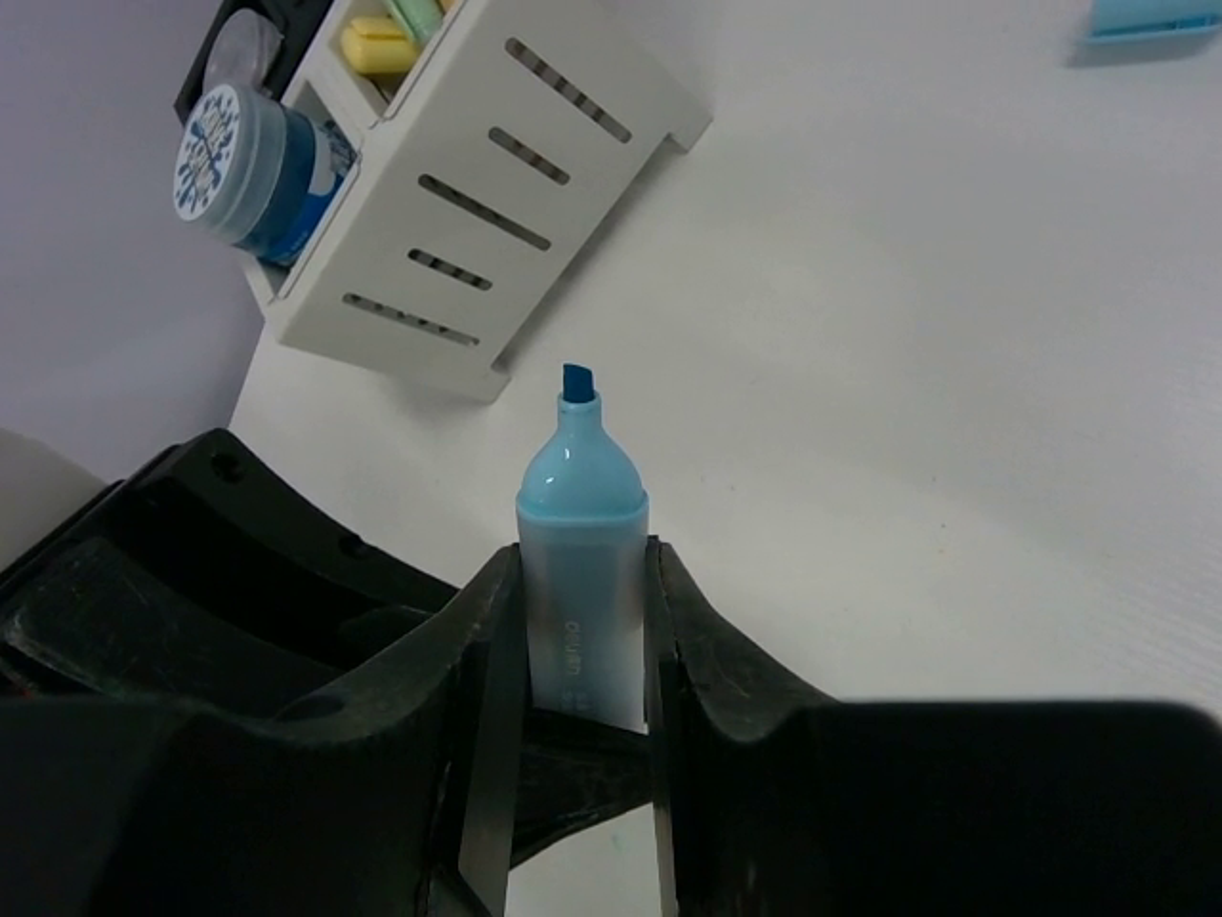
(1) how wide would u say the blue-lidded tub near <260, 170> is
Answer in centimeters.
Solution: ~6.9 cm
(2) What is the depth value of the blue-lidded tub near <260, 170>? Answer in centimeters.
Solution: ~29.7 cm
